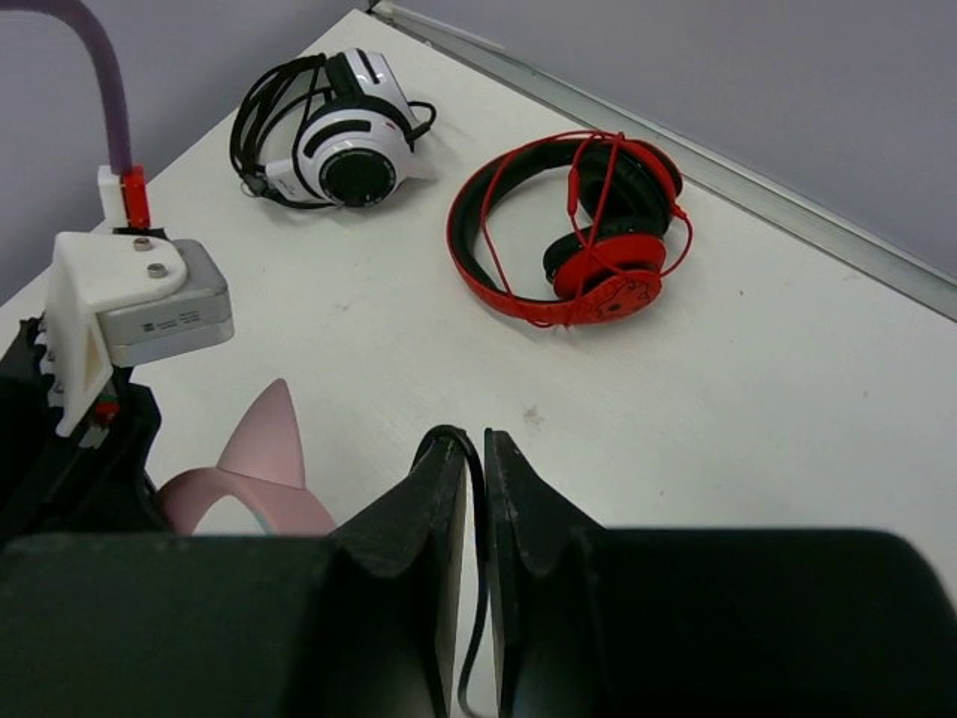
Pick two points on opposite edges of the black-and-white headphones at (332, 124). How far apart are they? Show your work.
Real size ≈ 13.1 cm
Edge pixels: (330, 56), (335, 206)
Size in the image = √((335 - 330)² + (206 - 56)²) = 150 px
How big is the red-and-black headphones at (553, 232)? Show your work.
Real size ≈ 18.0 cm
Edge pixels: (451, 253), (679, 208)
Size in the image = √((679 - 451)² + (253 - 208)²) = 232 px
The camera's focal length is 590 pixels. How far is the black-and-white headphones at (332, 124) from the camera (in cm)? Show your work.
Depth = focal length × real size / size in the image = 590 × 13.1 / 150 = 51.5 cm
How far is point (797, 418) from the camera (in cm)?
42.5
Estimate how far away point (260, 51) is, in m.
0.668
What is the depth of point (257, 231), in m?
0.570
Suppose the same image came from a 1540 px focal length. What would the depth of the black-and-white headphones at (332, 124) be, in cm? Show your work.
Depth = focal length × real size / size in the image = 1540 × 13.1 / 150 = 134.5 cm
